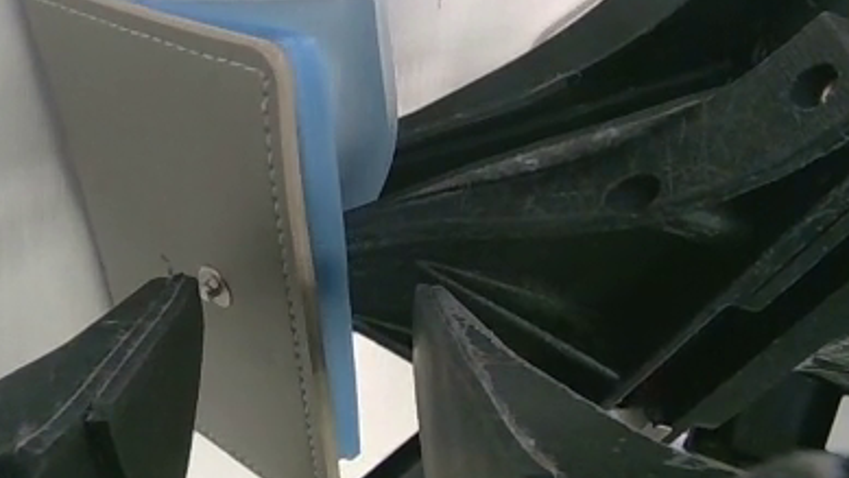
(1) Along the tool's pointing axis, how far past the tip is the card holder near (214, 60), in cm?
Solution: 1.8 cm
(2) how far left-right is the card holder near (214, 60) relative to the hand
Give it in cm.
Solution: 1.3 cm left
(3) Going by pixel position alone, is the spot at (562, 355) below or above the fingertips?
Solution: below
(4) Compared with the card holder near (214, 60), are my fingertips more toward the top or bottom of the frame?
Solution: bottom
